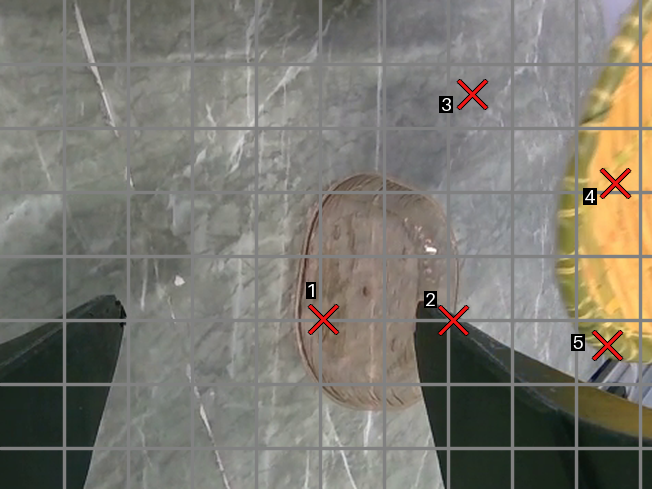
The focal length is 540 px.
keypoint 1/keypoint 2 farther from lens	keypoint 1
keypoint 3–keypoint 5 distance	29.5 cm
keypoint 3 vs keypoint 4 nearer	keypoint 4
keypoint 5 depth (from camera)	19.6 cm
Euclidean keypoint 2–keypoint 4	9.2 cm
